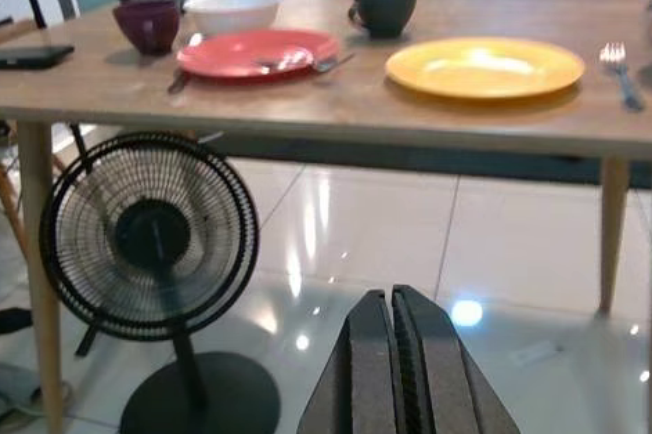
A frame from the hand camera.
For a 20 cm opening, is the purple cup at pixel 148,22 narrow enough? True or false?
=> True.
What's the distance from my viewpoint to the fork at pixel 612,54, in centimeters? Number only.
=> 68.6
